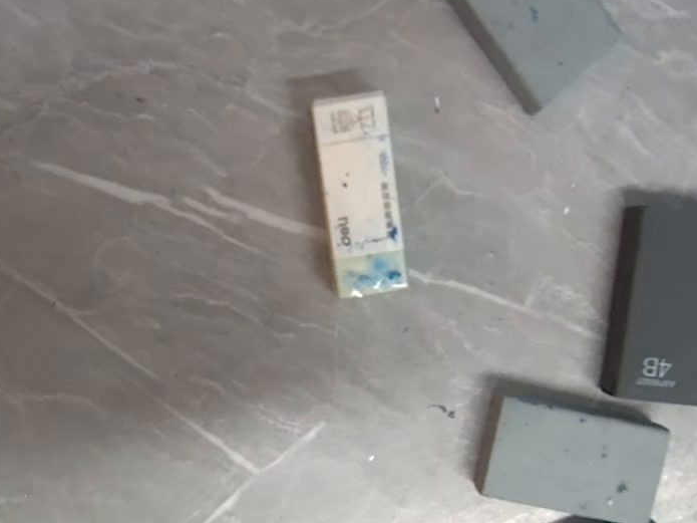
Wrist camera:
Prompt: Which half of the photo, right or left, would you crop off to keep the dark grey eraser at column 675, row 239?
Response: left

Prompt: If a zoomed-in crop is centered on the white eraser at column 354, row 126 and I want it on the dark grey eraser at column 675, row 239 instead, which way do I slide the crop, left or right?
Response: right

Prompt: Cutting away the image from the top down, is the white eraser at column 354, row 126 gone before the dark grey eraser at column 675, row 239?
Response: yes

